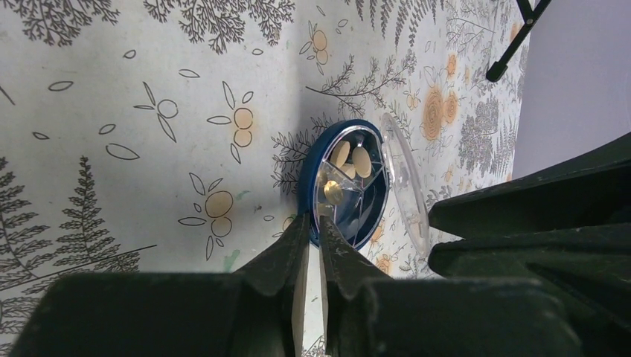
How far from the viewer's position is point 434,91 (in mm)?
270

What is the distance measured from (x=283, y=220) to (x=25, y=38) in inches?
4.40

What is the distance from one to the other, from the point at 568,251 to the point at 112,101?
0.152 meters

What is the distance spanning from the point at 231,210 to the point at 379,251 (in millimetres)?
138

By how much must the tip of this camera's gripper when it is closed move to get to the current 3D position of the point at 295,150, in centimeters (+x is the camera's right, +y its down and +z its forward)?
(-0.8, -3.4, 0.9)

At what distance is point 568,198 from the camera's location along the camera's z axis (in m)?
0.128

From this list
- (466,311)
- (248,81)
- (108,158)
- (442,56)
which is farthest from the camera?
(442,56)

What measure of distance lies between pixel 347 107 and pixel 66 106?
132mm

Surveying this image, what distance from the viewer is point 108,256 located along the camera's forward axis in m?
0.102

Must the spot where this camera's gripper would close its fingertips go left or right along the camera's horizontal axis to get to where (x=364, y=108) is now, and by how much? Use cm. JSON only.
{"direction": "right", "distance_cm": 3.2}

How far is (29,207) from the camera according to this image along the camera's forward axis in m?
0.086

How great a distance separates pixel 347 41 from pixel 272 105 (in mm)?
66

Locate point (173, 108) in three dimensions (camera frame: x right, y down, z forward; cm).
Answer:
(-5.0, -2.5, 11.1)

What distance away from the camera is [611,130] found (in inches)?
19.85

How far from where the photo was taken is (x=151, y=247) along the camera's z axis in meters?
0.112

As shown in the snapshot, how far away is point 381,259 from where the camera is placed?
0.798 feet

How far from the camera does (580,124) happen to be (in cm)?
52.7

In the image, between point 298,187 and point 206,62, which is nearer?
point 206,62

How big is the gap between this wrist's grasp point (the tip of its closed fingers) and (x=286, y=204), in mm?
18

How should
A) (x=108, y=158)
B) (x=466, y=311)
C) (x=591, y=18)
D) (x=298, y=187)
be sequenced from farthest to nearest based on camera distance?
1. (x=591, y=18)
2. (x=298, y=187)
3. (x=108, y=158)
4. (x=466, y=311)

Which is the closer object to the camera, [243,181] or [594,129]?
[243,181]

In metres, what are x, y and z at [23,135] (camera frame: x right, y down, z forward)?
(-0.077, -0.012, 0.083)

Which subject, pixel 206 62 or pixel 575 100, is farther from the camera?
pixel 575 100

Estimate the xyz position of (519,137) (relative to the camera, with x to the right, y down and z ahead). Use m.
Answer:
(0.371, -0.082, 0.583)

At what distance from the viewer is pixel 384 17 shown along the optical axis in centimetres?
20.0

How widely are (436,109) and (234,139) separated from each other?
0.207 meters

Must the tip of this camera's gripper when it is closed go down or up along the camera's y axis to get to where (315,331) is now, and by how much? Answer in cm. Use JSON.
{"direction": "down", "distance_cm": 7.2}
